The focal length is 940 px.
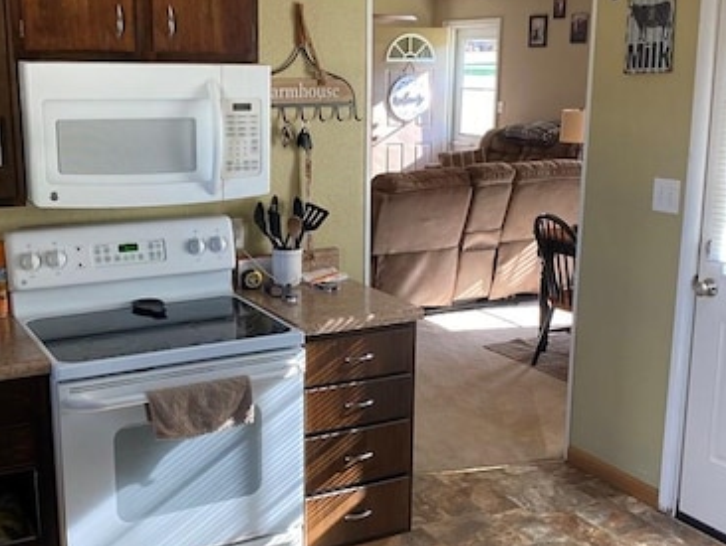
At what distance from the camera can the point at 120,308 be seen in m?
2.92

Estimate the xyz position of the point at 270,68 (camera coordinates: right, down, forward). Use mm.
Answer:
(-314, -691, 3214)

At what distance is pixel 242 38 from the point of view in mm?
2855

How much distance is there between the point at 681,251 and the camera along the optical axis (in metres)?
3.37

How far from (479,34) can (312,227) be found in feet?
25.1

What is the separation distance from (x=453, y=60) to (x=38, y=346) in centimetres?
883

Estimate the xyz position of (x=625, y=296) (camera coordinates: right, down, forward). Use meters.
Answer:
(1.00, 0.09, 3.65)

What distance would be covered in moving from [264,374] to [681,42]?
72.6 inches

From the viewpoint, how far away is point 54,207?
2.65 metres

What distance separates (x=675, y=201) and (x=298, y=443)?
1598mm

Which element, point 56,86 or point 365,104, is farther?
point 365,104

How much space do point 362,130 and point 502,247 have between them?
9.67 feet

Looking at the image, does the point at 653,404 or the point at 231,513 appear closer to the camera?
the point at 231,513

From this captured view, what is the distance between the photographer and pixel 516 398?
15.5 feet

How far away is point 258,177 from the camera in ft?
9.75

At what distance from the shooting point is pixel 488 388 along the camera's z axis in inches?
191

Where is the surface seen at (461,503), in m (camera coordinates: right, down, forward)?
(0.37, 0.87, 3.57)

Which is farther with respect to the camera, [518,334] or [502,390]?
[518,334]

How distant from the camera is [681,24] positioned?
10.8 ft

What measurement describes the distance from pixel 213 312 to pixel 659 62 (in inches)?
70.3

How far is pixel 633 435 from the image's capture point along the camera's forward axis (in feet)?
12.0

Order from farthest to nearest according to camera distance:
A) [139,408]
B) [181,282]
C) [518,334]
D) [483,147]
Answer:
[483,147] > [518,334] > [181,282] > [139,408]

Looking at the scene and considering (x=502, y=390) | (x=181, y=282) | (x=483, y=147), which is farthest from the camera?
(x=483, y=147)
